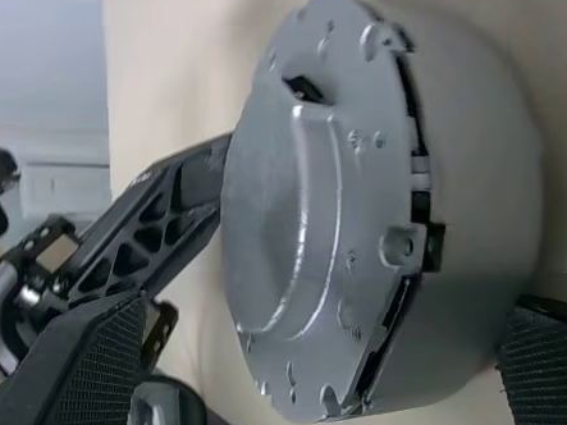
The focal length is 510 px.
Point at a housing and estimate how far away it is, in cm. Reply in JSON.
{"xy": [467, 199], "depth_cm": 7.5}
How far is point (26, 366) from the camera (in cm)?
6.8
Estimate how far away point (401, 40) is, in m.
0.076
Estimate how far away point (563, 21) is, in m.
0.089
